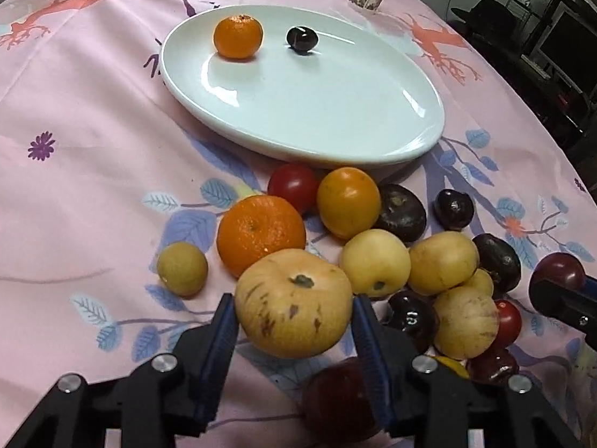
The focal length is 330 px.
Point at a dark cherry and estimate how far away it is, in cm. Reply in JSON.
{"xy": [300, 38], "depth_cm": 30.2}
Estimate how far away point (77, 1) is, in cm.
34.2
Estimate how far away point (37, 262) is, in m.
0.14
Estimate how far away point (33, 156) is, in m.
0.18
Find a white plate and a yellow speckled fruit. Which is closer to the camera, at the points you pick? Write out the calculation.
White plate: pixel (321, 113), depth ~ 26.5 cm
Yellow speckled fruit: pixel (294, 303), depth ~ 10.3 cm
Compare the depths: 10.3 < 26.5
Closer: yellow speckled fruit
